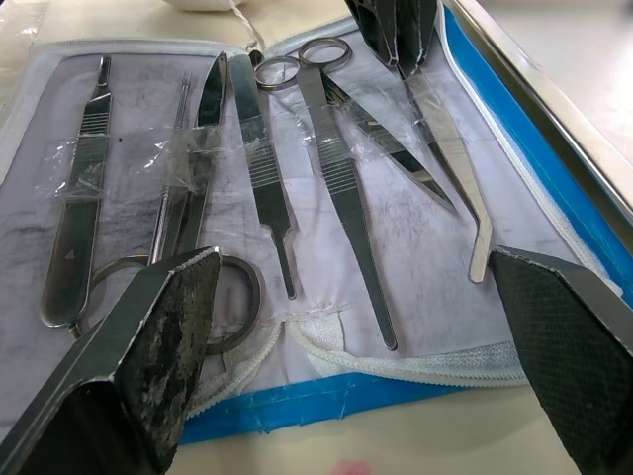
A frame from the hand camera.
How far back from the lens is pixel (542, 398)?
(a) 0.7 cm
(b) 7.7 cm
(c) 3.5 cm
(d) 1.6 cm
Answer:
(b)
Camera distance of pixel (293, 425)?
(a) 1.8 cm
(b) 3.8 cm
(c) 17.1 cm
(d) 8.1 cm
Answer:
(d)
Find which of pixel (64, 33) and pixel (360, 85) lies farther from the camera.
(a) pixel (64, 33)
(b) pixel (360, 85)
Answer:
(a)
